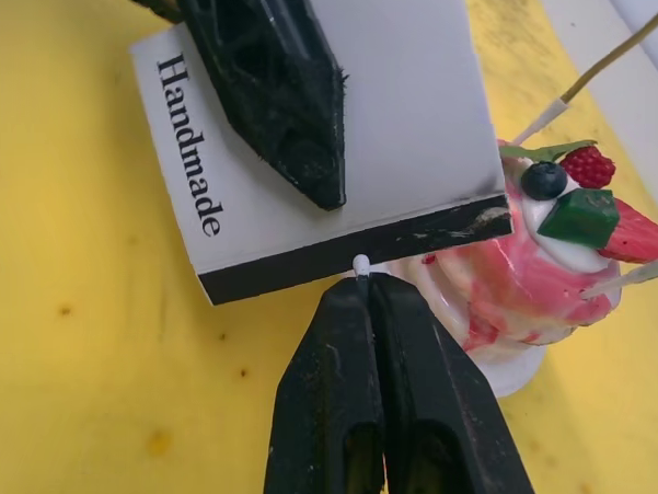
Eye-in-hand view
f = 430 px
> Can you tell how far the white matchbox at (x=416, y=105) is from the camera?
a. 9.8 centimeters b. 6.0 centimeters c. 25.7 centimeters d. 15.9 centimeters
a
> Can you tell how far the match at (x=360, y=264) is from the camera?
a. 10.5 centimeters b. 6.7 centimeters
a
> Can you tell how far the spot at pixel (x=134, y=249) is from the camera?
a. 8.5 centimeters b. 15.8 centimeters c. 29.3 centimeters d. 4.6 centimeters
b
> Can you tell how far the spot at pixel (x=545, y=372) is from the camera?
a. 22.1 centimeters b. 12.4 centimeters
a
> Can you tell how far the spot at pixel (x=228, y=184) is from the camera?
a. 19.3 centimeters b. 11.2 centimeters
b
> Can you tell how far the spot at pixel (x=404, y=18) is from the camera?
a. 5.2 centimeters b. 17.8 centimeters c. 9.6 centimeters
c
